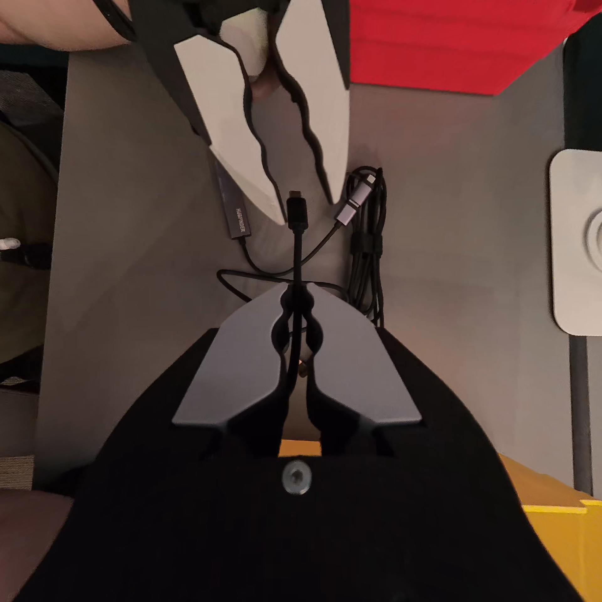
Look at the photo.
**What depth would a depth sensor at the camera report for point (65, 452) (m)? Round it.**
roughly 0.25 m

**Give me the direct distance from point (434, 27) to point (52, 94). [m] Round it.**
roughly 0.60 m

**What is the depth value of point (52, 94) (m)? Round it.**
roughly 0.44 m

